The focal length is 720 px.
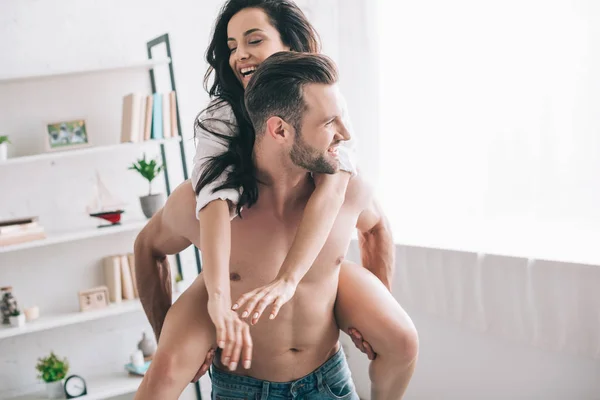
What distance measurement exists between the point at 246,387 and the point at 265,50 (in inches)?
27.1

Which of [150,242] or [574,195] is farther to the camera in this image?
[574,195]

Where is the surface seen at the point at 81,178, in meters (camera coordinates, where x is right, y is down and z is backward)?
(-0.97, -0.10, -3.20)

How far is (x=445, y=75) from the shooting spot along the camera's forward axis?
2.72 meters

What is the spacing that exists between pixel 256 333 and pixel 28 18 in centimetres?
217

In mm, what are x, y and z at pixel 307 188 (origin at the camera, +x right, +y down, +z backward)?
(15, -23, -1464)

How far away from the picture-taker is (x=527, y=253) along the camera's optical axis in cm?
240

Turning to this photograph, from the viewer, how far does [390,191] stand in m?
3.05

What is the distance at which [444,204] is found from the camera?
2.79 metres

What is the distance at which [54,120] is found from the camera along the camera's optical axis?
3139 millimetres

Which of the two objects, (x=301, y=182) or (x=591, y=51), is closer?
(x=301, y=182)

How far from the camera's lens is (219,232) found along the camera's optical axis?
1.26m

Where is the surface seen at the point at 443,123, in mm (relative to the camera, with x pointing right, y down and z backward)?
(545, -291, -2748)

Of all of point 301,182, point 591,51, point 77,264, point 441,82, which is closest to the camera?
point 301,182

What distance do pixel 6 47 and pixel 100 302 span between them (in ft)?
3.75

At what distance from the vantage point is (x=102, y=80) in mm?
3230

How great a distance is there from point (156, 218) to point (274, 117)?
451mm

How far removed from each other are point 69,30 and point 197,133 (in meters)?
1.93

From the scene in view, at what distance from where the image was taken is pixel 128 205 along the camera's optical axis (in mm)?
3312

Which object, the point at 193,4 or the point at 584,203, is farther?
the point at 193,4

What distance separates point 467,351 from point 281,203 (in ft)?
5.50

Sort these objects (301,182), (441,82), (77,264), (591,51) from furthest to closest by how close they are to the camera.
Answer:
(77,264), (441,82), (591,51), (301,182)

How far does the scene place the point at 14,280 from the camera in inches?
123
